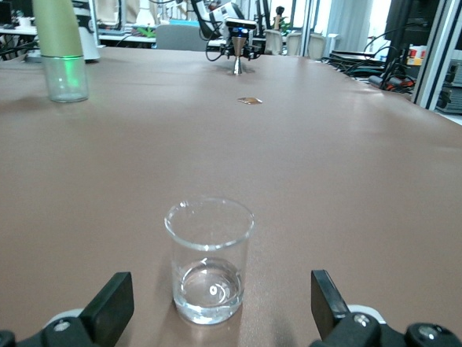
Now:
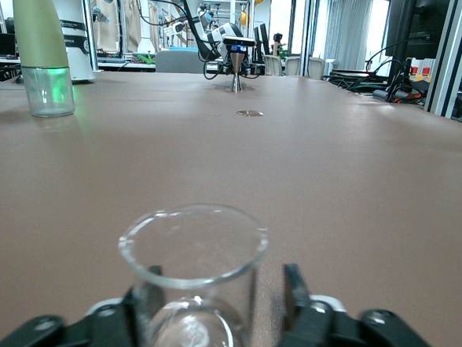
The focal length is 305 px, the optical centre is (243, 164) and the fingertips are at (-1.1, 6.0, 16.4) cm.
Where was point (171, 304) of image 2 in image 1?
[194, 261]
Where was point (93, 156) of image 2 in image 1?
[114, 143]
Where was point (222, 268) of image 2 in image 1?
[226, 239]
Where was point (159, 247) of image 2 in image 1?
[184, 224]
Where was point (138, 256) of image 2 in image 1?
[173, 230]
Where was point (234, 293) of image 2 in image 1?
[236, 257]
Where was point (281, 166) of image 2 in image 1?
[277, 156]
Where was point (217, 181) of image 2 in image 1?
[221, 169]
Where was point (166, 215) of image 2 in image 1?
[189, 205]
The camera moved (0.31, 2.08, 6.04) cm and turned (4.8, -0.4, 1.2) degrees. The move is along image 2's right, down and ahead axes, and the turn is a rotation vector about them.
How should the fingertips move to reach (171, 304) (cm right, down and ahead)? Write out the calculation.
In image 1: (194, 261)
Lens distortion: small
Without the rotation = (194, 261) rotated by (-4.8, 0.4, -1.2) degrees = (197, 291)
Shift in x = 197 - 171 = 26 px
Pixels from centre = 197 - 243 = -46 px
Depth = (focal length * move right - pixels from centre * move ahead) / shift = (305 * 0.31 - (-46) * 6.04) / 26 = (94.55 - (-277.84)) / 26 = 372.39 / 26 = 14.3 cm
Right of the camera = (x - centre x) * depth / focal length = (171 - 243) * 14.3 / 305 = -3.4 cm
Down from the camera = (y - centre y) * depth / focal length = (304 - 164) * 14.3 / 305 = 6.6 cm
Offset = (right, down, depth) - fingertips = (-3.4, 6.6, 14.3) - (-1.1, 6.0, 16.4) = (-2.3, 0.6, -2.1) cm
Is that point where the fingertips would close? maybe
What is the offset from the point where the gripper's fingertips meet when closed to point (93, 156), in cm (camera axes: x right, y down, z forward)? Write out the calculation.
In image 1: (114, 143)
Lens distortion: small
Without the rotation = (114, 143) rotated by (-4.8, 0.4, -1.2) degrees = (117, 171)
Shift in x = 117 - 93 = 24 px
Pixels from centre = 117 - 243 = -126 px
Depth = (focal length * move right - pixels from centre * move ahead) / shift = (305 * 0.31 - (-126) * 6.04) / 24 = (94.55 - (-761.04)) / 24 = 855.59 / 24 = 35.6 cm
Right of the camera = (x - centre x) * depth / focal length = (93 - 243) * 35.6 / 305 = -17.5 cm
Down from the camera = (y - centre y) * depth / focal length = (156 - 164) * 35.6 / 305 = -0.9 cm
Offset = (right, down, depth) - fingertips = (-17.5, -0.9, 35.6) - (-1.1, 6.0, 16.4) = (-16.4, -6.9, 19.2) cm
Is that point where the fingertips would close? no
